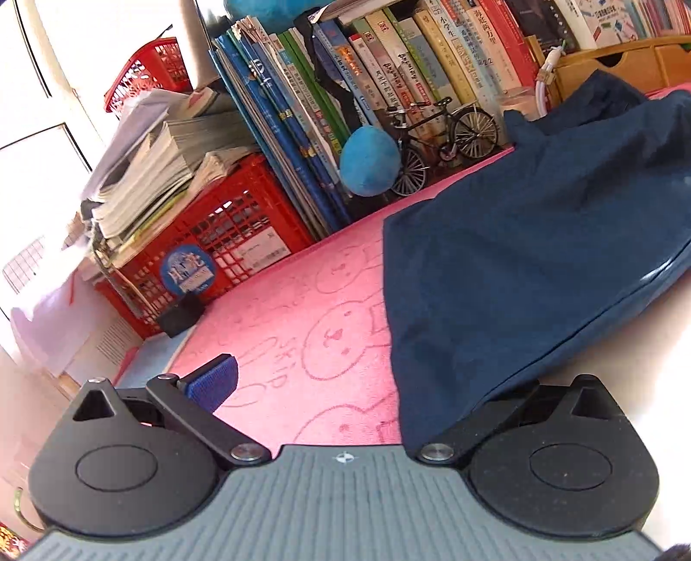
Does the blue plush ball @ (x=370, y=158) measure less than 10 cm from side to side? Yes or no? Yes.
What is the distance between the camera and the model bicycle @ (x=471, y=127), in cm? Approximately 34.3 cm.
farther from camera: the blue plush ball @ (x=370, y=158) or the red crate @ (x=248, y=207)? The red crate.
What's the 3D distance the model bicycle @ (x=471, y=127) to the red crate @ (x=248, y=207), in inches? Approximately 11.3 in.
